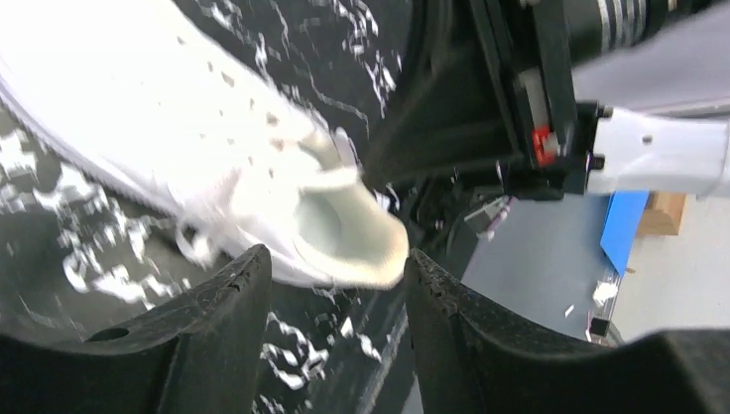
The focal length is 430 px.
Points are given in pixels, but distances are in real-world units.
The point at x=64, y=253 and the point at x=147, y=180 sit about 7.2 cm from each other.
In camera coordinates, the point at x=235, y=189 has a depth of 21.2 cm.
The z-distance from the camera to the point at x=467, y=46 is 17.2 cm.
